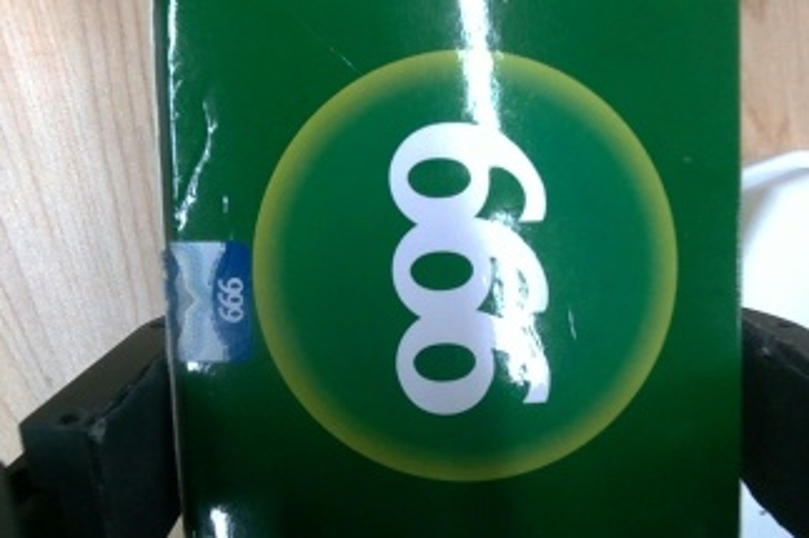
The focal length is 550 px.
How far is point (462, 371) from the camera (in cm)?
6.9
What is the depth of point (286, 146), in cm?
6.7
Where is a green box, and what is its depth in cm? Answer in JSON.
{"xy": [452, 163], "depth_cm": 6.8}
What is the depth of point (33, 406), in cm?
14.1
